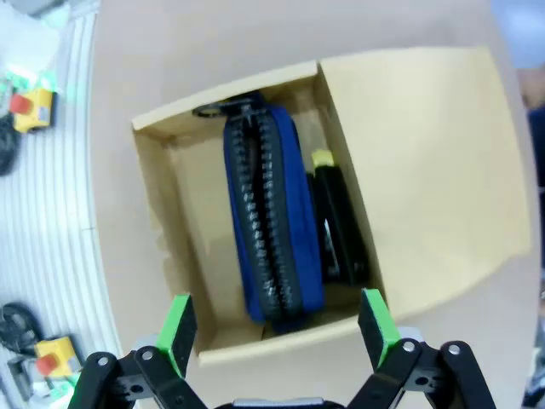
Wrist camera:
When you look at this picture and think about how far things are from the camera, which would you say is nearer, the surface at (514, 260) or the pouch at (272, 231)? Answer in a sentence.

Between the surface at (514, 260) and the pouch at (272, 231), the one that comes first in depth is the pouch at (272, 231).

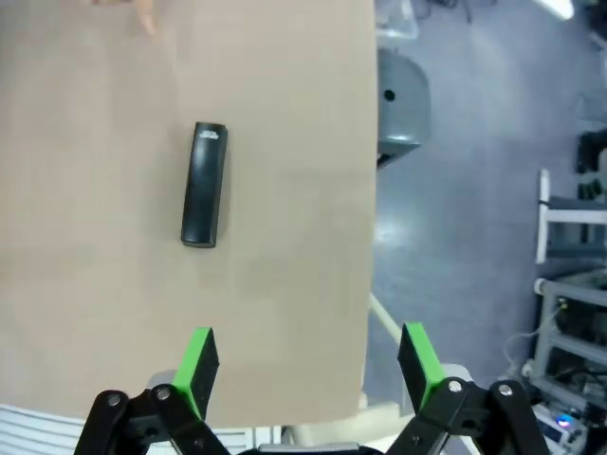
When you look at this picture and think about how far things are from the camera, which would you say is nearer, the stapler at (205, 185) or the surface at (540, 203)? Answer in a sentence.

Between the stapler at (205, 185) and the surface at (540, 203), the one that comes first in depth is the stapler at (205, 185).

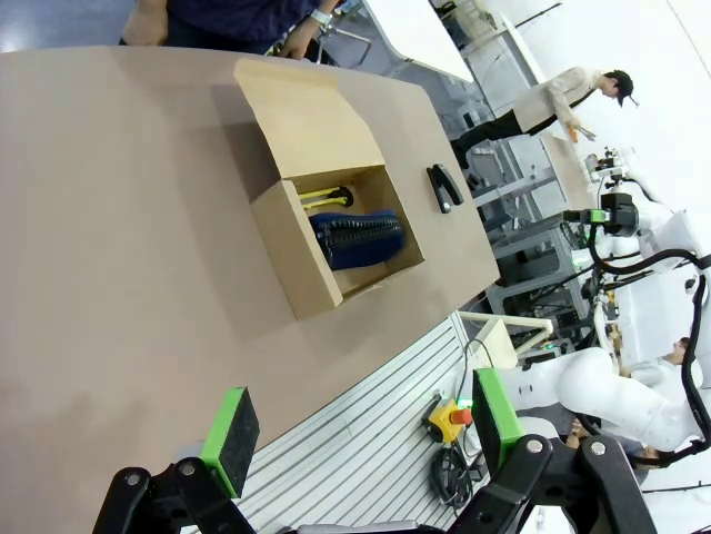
When you look at this picture and think about how far things are from the camera, which would you say is nearer, the navy pouch at (358, 236) or the yellow-and-black knife at (323, 199)? Answer in a sentence.

Between the navy pouch at (358, 236) and the yellow-and-black knife at (323, 199), the one that comes first in depth is the navy pouch.

